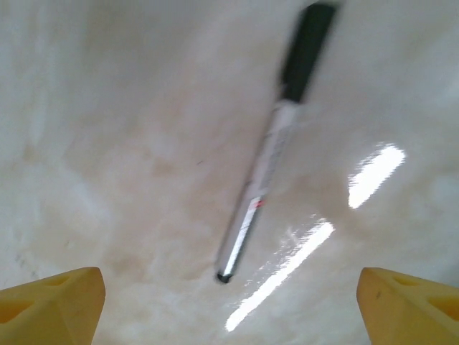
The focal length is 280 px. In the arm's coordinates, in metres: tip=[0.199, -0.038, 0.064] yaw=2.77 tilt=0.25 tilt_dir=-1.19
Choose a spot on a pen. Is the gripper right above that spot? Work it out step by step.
Pen: at (267, 169)
Spot straight below the gripper: (249, 213)
Gap right in the picture: about 0.008 m
Gap up in the picture: about 0.024 m
Picture right, in the arm's axes = (cos(yaw), sin(yaw)) = (cos(2.77), sin(2.77)) = (-0.932, 0.363)
Picture up, in the arm's axes = (-sin(yaw), cos(yaw)) = (-0.363, -0.932)
Move = gap right * picture right + gap up * picture up = 0.008 * (-0.932, 0.363) + 0.024 * (-0.363, -0.932) = (-0.016, -0.019) m
Target = tip + move = (0.199, -0.038) + (-0.016, -0.019) = (0.183, -0.057) m
Length of the move = sqrt((-0.016)^2 + (-0.019)^2) = 0.025 m
Lined up (within 0.02 m)? 0.025 >= 0.02, so no
